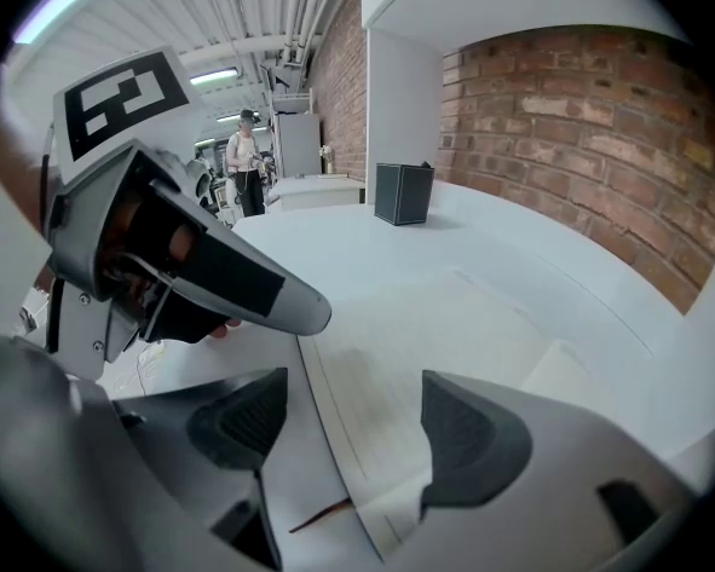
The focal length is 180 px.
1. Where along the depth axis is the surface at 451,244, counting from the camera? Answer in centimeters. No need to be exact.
30 cm
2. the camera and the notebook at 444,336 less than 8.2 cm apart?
no
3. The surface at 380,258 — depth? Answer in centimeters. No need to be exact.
25 cm
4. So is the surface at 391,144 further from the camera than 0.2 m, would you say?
yes
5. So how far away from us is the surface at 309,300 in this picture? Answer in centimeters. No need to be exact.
9 cm
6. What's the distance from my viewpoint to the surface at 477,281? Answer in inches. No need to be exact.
8 in
